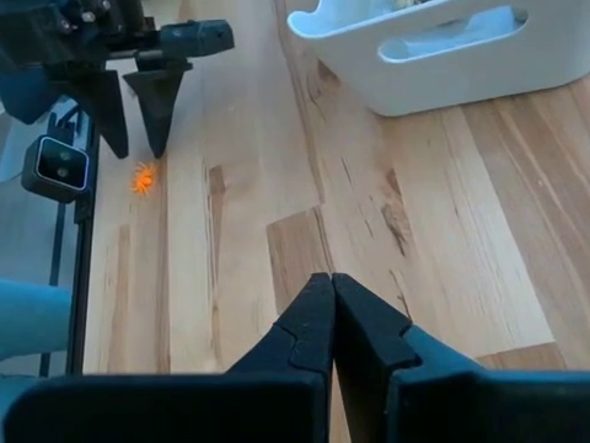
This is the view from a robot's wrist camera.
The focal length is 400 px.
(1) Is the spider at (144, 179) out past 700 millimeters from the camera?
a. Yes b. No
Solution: b.
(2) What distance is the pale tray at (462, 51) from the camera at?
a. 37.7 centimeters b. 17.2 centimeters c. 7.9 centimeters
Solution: b.
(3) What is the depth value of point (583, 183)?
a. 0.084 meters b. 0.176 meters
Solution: b.
